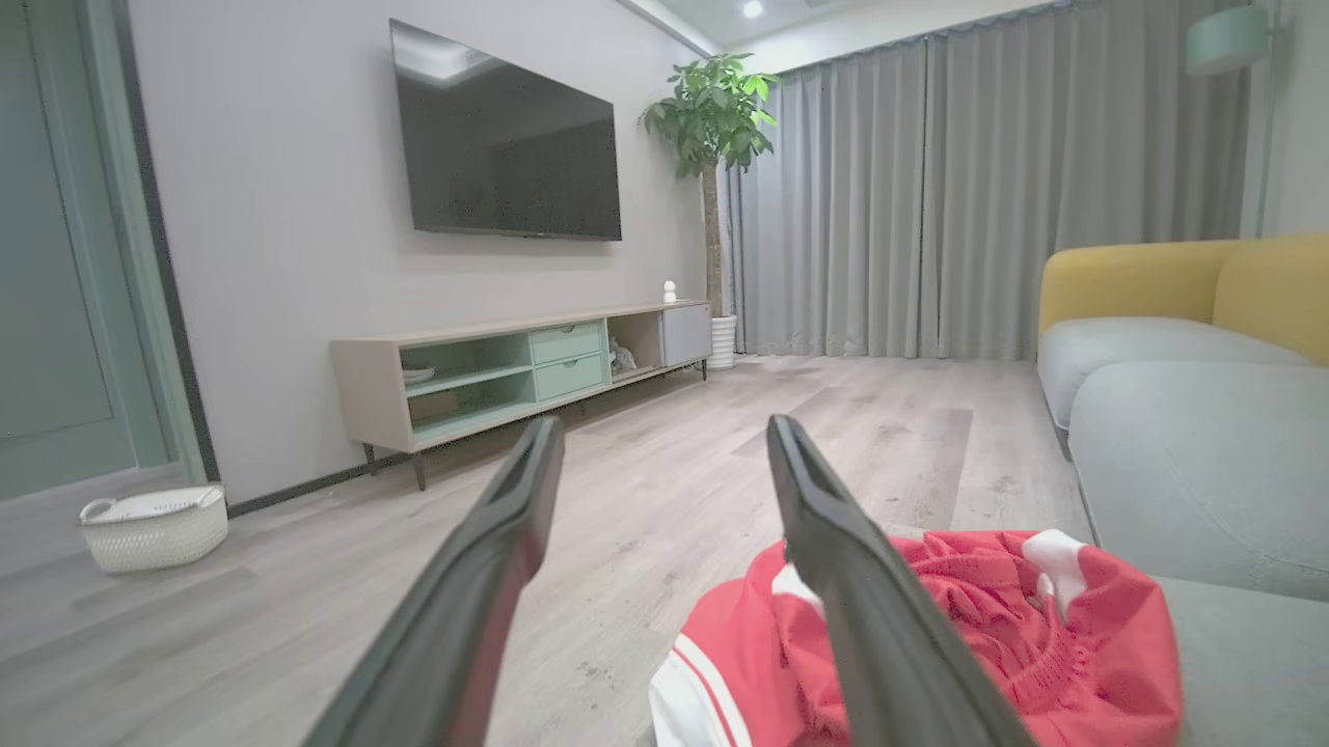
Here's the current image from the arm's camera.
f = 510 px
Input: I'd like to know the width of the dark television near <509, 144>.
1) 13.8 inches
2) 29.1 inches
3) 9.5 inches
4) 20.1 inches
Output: 2)
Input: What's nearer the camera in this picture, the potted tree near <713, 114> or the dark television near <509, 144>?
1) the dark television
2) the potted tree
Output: 1)
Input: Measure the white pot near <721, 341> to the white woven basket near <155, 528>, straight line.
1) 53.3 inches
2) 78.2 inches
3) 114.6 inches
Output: 3)
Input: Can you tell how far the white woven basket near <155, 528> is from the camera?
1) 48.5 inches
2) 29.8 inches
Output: 1)
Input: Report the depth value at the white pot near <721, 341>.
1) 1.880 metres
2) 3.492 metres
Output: 2)
